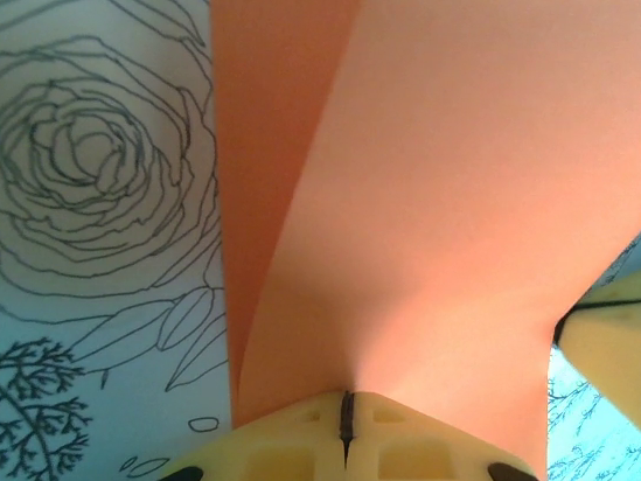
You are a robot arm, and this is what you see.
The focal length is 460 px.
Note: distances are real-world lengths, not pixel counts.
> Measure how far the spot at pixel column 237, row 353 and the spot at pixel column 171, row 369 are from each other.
It comes to 1.1 centimetres.
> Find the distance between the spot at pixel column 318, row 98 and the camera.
Depth: 6.2 centimetres.
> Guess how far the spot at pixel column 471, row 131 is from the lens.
I'd estimate 7.8 centimetres.
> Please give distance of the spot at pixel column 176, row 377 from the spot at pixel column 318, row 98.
It comes to 4.6 centimetres.
